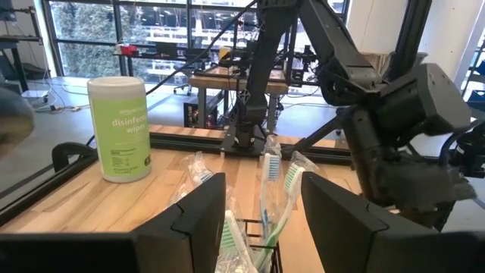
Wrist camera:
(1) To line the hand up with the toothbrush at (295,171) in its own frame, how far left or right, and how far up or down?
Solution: 3.8 centimeters right and 5.2 centimeters down
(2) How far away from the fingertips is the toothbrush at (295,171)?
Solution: 12.9 centimeters
